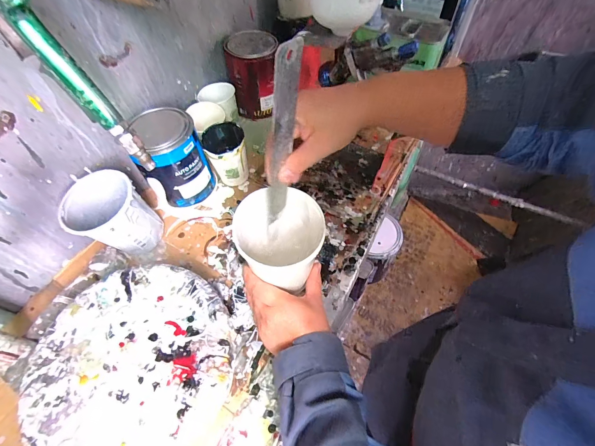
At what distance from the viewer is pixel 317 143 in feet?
1.00

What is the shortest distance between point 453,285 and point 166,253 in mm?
1306

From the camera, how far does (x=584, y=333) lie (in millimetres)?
201

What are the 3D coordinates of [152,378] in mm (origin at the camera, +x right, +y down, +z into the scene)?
(-153, 164, 322)

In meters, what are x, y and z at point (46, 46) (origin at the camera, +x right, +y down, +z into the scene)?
(-0.179, -0.126, 0.217)

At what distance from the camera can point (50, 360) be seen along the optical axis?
339 mm

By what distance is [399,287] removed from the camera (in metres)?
1.36

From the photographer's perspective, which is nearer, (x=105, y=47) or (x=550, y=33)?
(x=105, y=47)

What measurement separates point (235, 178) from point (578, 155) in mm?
453

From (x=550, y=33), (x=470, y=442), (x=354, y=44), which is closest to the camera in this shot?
(x=470, y=442)

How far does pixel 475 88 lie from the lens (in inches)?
11.65

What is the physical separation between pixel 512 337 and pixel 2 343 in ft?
1.74

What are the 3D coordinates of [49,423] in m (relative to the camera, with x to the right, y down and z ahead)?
(-0.248, 0.200, 0.304)

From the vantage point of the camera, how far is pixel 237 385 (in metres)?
0.38

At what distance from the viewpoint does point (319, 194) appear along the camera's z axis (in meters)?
0.54

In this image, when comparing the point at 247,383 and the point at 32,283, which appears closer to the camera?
the point at 247,383

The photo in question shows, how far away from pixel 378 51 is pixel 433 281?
1.22 meters

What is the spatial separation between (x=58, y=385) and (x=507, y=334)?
0.44 m

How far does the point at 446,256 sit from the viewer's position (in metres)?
1.44

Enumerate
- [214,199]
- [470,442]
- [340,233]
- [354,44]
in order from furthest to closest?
[214,199] > [340,233] > [354,44] > [470,442]

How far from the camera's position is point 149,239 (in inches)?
18.57

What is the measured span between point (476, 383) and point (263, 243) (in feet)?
0.91

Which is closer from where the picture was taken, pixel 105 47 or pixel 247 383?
pixel 247 383
